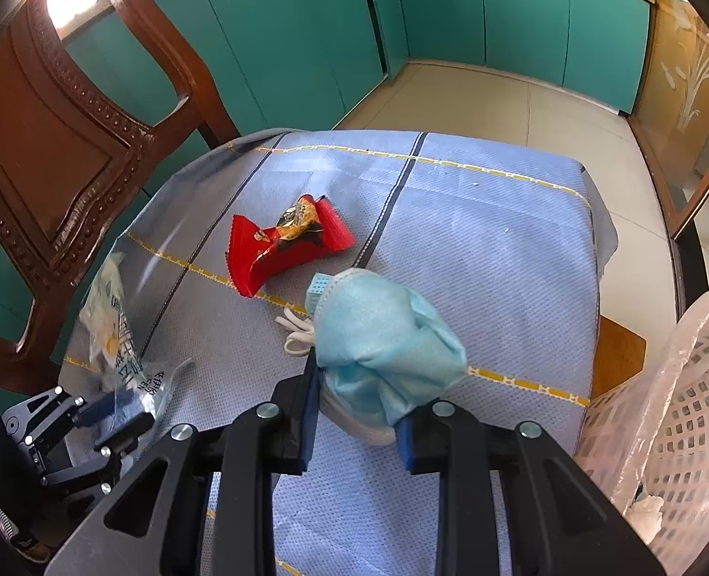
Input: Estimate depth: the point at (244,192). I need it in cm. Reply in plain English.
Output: The range from the camera to the point at (244,192) is 26.3 centimetres.
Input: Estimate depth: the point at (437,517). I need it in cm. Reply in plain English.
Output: The range from the camera to the point at (437,517) is 10.6 centimetres.
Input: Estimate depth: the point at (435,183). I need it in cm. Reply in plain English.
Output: The range from the camera to the point at (435,183) is 20.7 centimetres.
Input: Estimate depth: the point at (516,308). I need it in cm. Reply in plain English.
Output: The range from the camera to the point at (516,308) is 14.7 centimetres.
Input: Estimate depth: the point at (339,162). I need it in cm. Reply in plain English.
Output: The range from the camera to the point at (339,162) is 24.6 centimetres.
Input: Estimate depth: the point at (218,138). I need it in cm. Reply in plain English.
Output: The range from the camera to the point at (218,138) is 29.1 centimetres.
